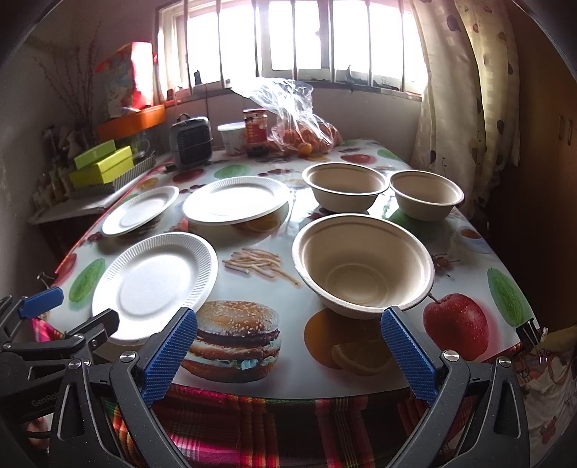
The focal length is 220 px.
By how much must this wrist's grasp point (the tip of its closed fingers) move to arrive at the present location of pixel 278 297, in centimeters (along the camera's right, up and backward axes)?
(-1.0, -1.5, -8.2)

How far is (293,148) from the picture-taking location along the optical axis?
0.554 meters

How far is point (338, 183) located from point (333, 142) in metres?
0.300

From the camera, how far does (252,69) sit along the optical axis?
2.099ft

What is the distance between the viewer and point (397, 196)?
291 mm

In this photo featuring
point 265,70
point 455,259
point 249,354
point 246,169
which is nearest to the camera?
point 249,354

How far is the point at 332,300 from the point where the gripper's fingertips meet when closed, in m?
0.035

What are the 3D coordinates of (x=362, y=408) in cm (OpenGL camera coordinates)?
(5.8, -12.6, -12.9)

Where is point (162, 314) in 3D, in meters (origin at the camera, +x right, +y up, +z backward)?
(-0.127, -0.071, -0.191)

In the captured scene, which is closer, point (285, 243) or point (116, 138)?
point (285, 243)

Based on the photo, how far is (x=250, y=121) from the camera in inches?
20.04

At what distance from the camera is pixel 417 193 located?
33.9 cm

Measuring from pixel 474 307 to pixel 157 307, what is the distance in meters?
0.342

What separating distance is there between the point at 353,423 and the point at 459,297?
0.563 feet

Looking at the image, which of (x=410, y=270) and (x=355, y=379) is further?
(x=410, y=270)

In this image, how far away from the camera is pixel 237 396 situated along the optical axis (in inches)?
5.39

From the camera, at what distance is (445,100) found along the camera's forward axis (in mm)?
415

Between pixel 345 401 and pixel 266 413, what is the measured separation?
60mm

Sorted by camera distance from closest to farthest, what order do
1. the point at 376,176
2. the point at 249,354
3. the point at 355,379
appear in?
the point at 355,379 < the point at 249,354 < the point at 376,176

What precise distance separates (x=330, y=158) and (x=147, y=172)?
60.2 cm

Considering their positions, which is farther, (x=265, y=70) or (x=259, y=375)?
(x=265, y=70)

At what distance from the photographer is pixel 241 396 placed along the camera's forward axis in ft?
0.449

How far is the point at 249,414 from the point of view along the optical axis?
132 millimetres

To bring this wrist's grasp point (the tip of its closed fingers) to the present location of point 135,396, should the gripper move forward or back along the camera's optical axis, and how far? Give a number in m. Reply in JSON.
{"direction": "back", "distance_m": 0.086}

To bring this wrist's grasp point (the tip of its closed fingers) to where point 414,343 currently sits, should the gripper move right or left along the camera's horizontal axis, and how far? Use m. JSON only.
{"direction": "right", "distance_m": 0.050}

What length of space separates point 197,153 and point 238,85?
24.8 cm

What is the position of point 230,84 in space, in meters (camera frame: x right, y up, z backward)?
(-0.224, 0.624, -0.679)
